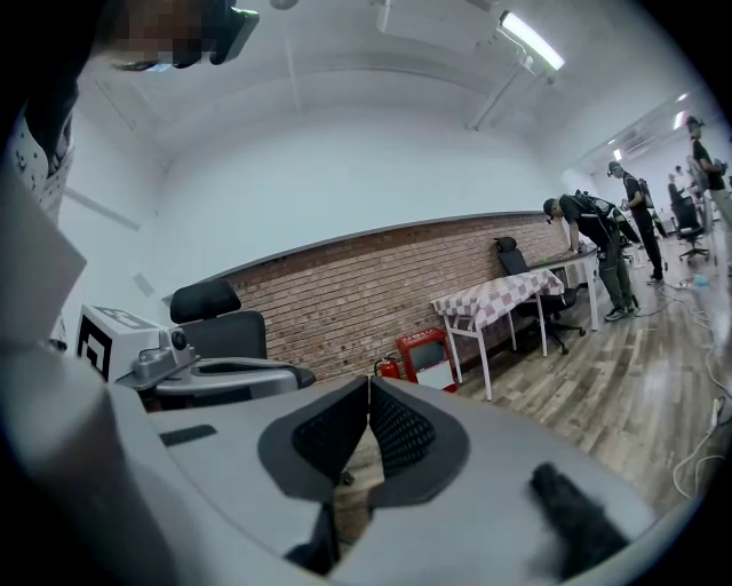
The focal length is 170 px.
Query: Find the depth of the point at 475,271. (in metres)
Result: 1.567 m
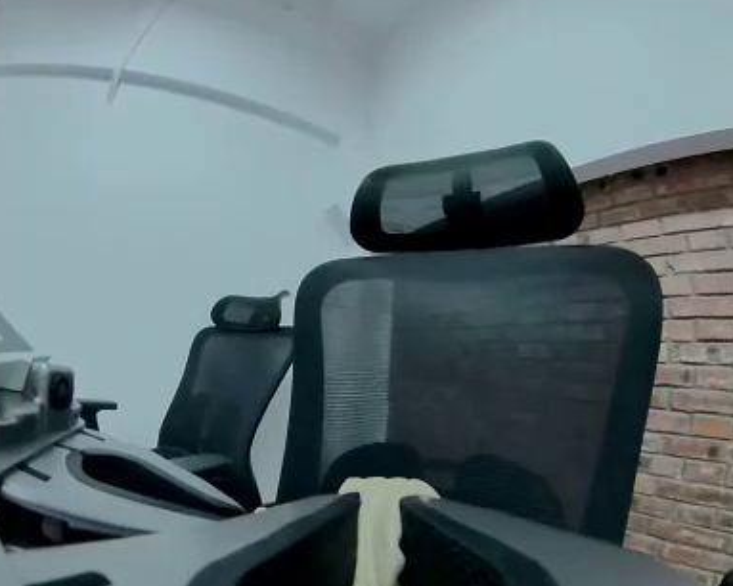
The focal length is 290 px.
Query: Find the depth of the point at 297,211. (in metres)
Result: 1.559 m
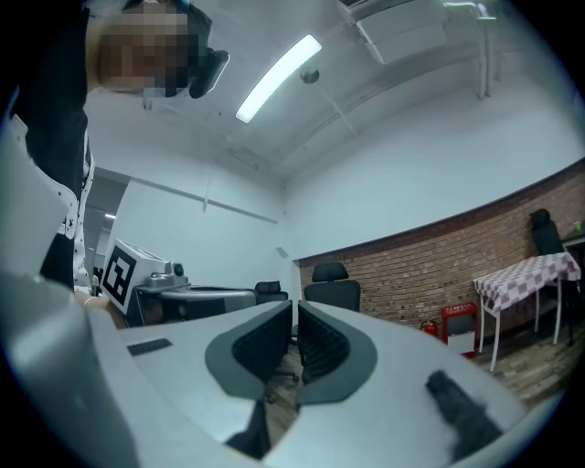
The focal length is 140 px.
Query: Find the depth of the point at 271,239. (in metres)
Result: 2.391 m
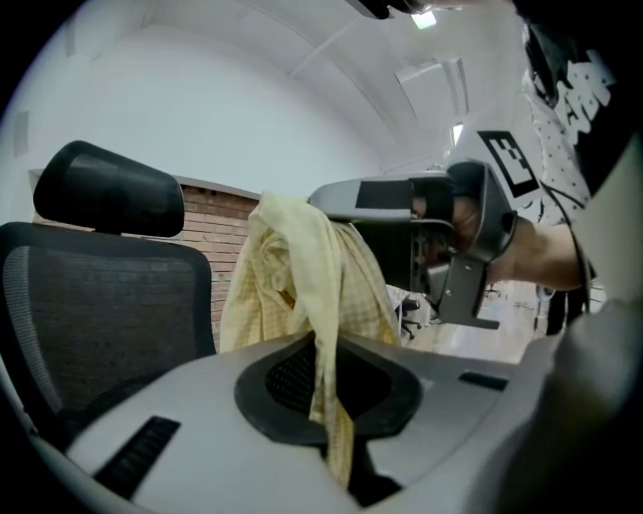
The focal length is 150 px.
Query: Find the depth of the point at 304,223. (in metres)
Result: 0.110 m
